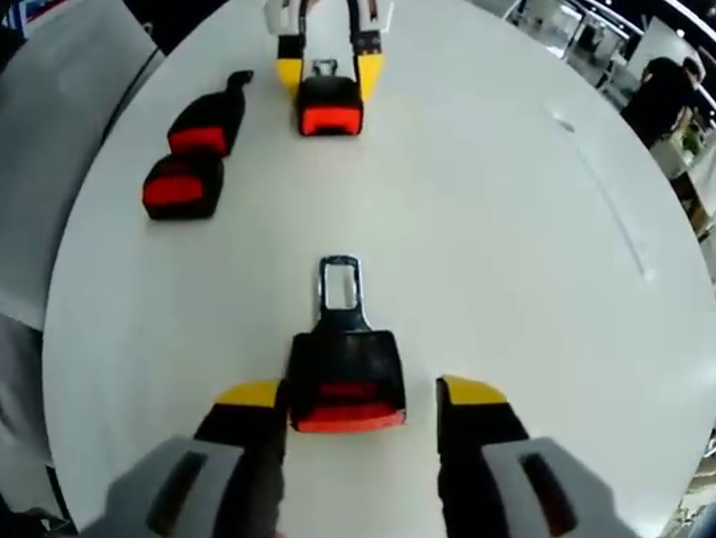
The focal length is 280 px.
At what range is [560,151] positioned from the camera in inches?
10.22

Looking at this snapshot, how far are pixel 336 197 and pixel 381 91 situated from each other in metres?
0.16

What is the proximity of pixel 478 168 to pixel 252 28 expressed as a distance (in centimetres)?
44.6

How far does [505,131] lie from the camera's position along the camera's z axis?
24.9cm

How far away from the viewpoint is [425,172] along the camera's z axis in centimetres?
19.9

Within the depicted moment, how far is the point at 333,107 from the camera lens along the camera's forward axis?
181 mm

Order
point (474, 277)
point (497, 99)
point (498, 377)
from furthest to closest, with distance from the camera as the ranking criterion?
point (497, 99)
point (474, 277)
point (498, 377)

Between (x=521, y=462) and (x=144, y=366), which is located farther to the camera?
(x=144, y=366)

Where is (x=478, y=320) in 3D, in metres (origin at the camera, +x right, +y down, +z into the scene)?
(0.071, 0.031, 0.155)

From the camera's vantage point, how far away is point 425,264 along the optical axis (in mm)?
166

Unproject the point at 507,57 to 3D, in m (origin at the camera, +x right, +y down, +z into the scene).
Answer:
(0.324, -0.439, 0.406)

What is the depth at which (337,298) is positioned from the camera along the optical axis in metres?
0.15

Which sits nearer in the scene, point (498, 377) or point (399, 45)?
point (498, 377)

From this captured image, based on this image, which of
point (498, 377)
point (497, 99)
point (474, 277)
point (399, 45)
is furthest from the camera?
point (399, 45)

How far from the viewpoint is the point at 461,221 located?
0.18 m

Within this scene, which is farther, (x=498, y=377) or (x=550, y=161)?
(x=550, y=161)

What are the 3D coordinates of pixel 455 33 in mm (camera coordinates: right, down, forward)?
(218, -499, 419)

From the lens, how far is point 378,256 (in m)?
0.16

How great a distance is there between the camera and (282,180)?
17.9 centimetres

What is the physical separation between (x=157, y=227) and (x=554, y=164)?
374 mm

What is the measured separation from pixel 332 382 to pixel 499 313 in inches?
4.42

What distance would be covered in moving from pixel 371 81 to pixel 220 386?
0.24 meters
